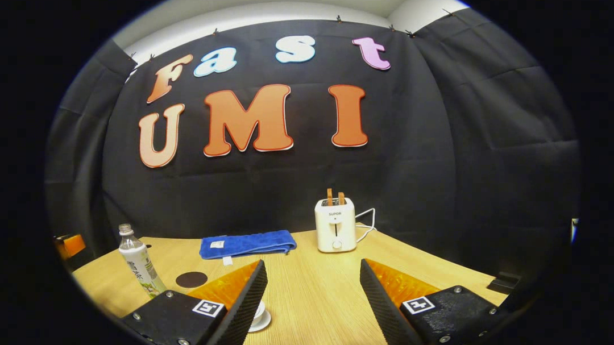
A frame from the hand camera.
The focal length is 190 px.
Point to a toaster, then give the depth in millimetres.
(x=335, y=224), 531 millimeters

